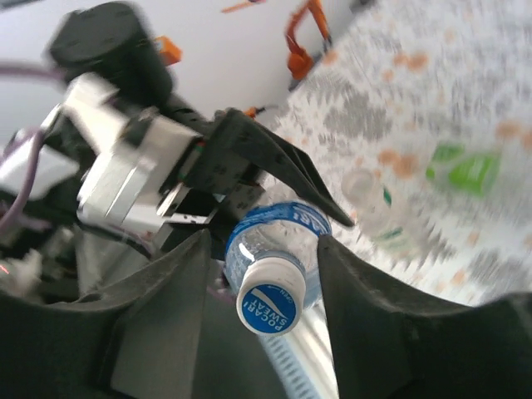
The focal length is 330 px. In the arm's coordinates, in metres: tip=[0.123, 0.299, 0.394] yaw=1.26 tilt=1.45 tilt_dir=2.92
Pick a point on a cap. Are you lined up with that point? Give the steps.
Cap: pixel (272, 306)
Going straight down, the gripper lands at: (287, 253)
Gap right in the picture: about -0.002 m
Gap up in the picture: about -0.028 m
Picture right, in the arm's axes = (cos(yaw), sin(yaw)) = (cos(1.26), sin(1.26)) = (0.306, 0.952)
Picture up, in the arm's axes = (-sin(yaw), cos(yaw)) = (-0.952, 0.306)
Move = gap right * picture right + gap up * picture up = -0.002 * (0.306, 0.952) + (-0.028) * (-0.952, 0.306) = (0.026, -0.010) m
New position = tip + move = (0.123, 0.299) + (0.026, -0.010) = (0.149, 0.289) m
Length of the move = sqrt(0.026^2 + (-0.010)^2) = 0.028 m
Lined up (within 0.02 m)? 0.028 >= 0.02, so no
